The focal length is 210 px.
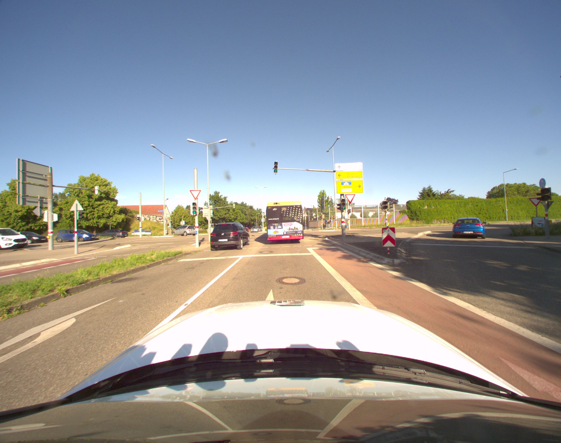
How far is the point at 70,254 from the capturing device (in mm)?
14422

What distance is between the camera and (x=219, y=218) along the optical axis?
67879 mm

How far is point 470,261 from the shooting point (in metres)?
7.40

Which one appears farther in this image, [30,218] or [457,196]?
[457,196]

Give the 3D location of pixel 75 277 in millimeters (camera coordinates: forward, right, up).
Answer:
(5949, -5923, -1592)

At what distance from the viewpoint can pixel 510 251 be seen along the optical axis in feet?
30.4

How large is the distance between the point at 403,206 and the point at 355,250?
156 feet

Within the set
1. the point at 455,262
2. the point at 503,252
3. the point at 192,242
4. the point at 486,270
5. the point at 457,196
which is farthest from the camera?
the point at 457,196

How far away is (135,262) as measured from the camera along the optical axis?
8.07 metres

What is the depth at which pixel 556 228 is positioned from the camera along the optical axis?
16.3 meters

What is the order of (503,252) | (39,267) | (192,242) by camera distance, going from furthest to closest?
(192,242)
(39,267)
(503,252)

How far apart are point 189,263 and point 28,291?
14.4 ft

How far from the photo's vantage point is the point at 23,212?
122ft

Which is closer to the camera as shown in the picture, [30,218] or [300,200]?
[300,200]

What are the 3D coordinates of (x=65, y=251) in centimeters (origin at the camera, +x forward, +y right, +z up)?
(1580, -1651, -234)

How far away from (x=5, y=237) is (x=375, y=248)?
3035 centimetres

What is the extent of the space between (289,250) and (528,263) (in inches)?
354

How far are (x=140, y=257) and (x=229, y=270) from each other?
15.1ft

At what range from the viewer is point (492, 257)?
8.13 m

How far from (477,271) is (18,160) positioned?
89.9ft

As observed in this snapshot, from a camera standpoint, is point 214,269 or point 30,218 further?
point 30,218

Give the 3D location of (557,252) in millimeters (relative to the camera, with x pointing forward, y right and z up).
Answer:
(8563, 11154, -1309)

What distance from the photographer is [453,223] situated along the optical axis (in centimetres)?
1642
